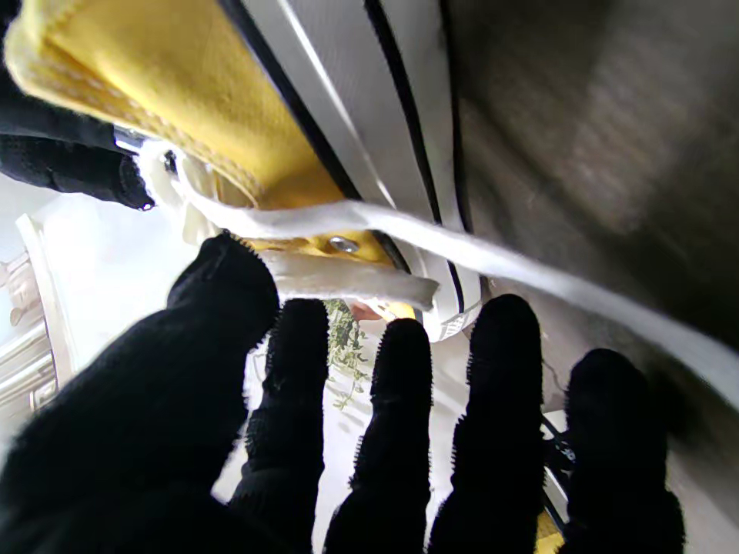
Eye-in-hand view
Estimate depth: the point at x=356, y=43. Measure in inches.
2.8 in
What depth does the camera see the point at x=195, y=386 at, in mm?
62 mm
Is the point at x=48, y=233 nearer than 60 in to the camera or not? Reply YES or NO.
YES
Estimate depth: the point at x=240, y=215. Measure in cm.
10.1 cm
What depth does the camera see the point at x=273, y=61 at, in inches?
2.7 in
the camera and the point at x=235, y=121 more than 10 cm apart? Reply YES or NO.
NO
